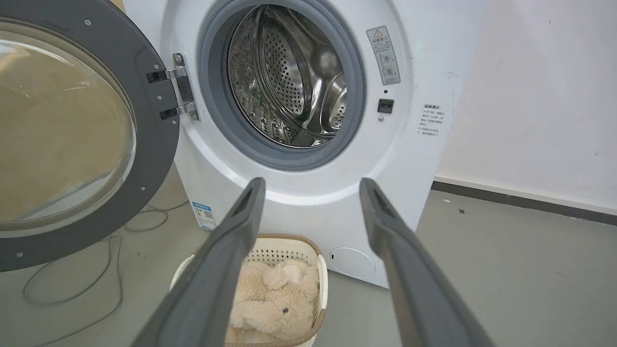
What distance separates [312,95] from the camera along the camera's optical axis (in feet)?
2.615

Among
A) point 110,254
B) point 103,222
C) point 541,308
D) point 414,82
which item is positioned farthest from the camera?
point 110,254

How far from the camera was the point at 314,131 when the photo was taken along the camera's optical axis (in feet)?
2.825

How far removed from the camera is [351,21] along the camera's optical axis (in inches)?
13.02

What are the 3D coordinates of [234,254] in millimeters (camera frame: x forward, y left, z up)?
(75, 23, -27)

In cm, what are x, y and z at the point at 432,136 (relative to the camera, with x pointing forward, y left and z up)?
(35.4, -18.7, 5.4)

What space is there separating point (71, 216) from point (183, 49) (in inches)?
14.43

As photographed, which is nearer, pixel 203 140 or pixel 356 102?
pixel 356 102

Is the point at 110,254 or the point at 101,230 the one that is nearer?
the point at 101,230

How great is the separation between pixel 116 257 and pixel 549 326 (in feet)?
3.870

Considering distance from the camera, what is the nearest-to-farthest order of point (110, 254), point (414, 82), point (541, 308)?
1. point (414, 82)
2. point (541, 308)
3. point (110, 254)

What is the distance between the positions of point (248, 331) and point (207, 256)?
1.650ft

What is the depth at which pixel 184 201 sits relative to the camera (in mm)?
924

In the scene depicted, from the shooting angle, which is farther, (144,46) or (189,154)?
(189,154)

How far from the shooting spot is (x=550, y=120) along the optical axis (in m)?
0.678

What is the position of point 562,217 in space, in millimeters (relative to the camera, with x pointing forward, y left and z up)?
(802, -913, -165)

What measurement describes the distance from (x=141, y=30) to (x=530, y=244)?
1.175 m

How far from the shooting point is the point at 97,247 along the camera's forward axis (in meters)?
0.724

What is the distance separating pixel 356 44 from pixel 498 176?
0.792 meters

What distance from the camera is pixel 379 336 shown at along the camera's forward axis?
52.3 centimetres

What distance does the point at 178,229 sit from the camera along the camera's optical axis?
2.621ft

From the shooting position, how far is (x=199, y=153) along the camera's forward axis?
1.869 ft

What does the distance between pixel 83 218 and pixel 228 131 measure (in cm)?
31.0
